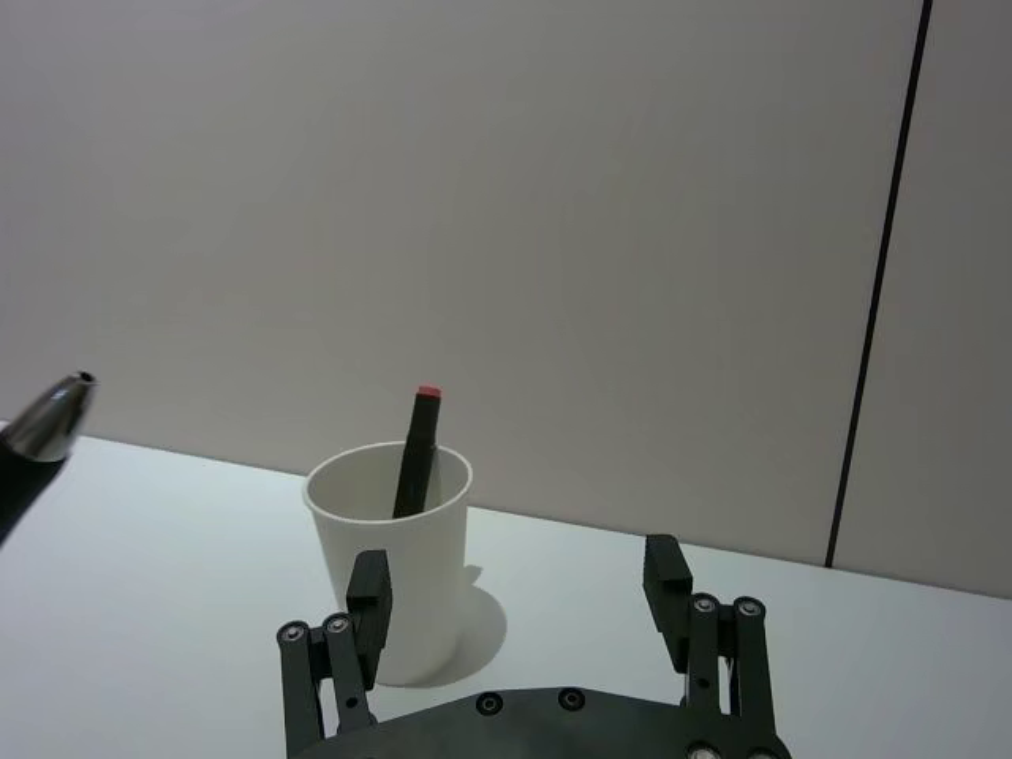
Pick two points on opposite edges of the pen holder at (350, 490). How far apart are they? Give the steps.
Physical span ≈ 12.8 cm
Edge pixels: (375, 445), (445, 661)
Span in the image = √((445 - 375)² + (661 - 445)²) = 227 px
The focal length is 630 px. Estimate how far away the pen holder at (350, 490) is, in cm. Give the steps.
Depth = focal length · physical span / span in the image = 630 · 12.8 / 227 = 35.5 cm
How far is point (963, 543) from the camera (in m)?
0.380
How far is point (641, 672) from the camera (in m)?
0.343
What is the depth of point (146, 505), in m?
0.525
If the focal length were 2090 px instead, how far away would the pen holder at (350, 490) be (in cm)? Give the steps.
Depth = focal length · physical span / span in the image = 2090 · 12.8 / 227 = 117.9 cm
